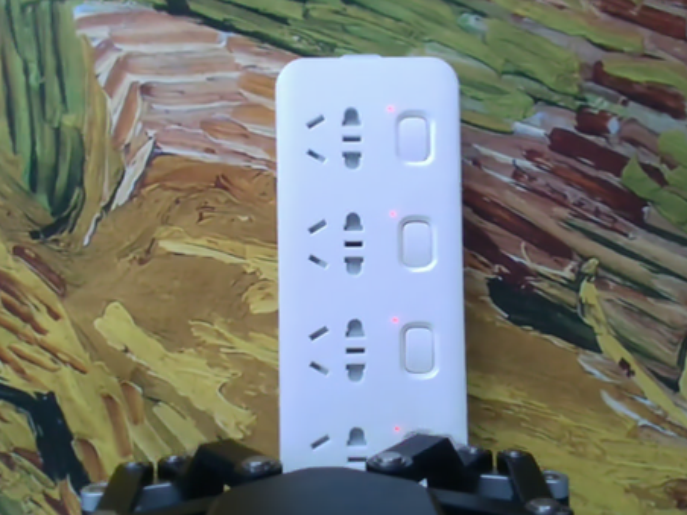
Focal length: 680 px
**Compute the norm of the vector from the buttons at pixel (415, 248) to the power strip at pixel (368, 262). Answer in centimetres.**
The distance is about 1.9 centimetres.

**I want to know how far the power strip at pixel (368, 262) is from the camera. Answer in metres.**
It's roughly 0.270 metres from the lens.

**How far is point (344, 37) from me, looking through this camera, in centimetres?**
Around 30.1 centimetres.

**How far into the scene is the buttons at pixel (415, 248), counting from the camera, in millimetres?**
I'd say 272 millimetres.

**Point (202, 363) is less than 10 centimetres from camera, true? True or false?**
false

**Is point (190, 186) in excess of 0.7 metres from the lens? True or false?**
false

